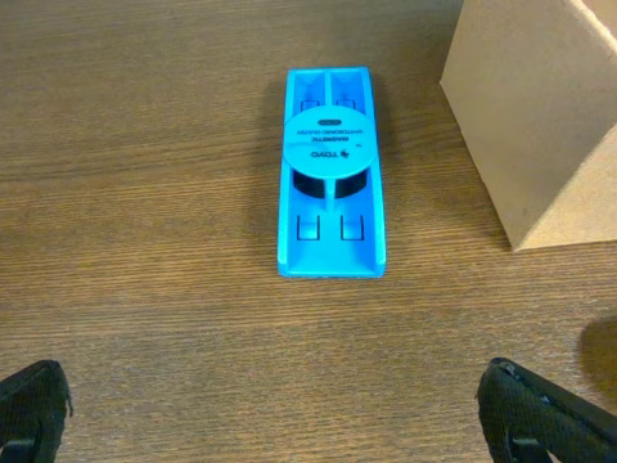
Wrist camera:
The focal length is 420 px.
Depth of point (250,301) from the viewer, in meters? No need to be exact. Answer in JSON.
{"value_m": 0.21}

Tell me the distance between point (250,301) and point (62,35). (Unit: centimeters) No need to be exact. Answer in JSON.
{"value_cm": 30}

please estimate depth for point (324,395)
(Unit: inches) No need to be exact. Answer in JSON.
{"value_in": 7}

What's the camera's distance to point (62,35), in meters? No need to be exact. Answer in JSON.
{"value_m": 0.34}

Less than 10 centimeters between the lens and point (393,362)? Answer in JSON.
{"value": false}

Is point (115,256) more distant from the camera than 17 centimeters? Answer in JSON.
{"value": true}

